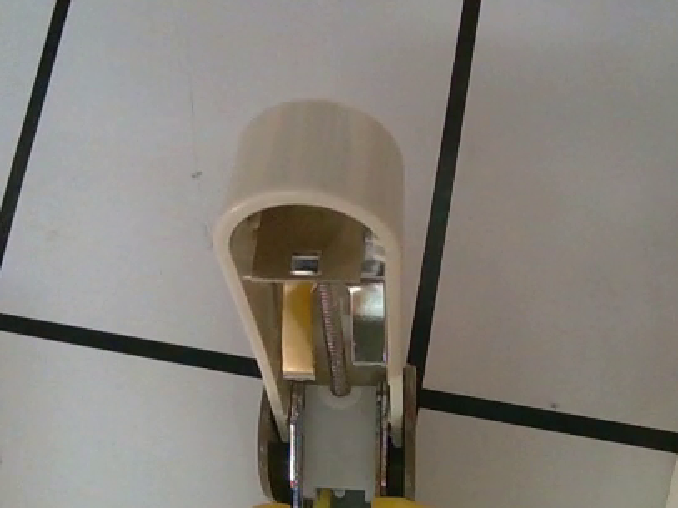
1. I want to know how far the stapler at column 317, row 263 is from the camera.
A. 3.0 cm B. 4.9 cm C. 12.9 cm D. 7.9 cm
D.
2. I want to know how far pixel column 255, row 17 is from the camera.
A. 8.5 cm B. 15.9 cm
B.
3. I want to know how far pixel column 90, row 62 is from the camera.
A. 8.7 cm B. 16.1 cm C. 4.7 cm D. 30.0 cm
B.
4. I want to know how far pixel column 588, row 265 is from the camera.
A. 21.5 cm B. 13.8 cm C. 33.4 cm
B.
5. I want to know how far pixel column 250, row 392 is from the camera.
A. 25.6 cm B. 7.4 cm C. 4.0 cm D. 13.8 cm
D.
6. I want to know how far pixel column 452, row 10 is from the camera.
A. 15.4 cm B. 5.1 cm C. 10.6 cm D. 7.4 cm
A.
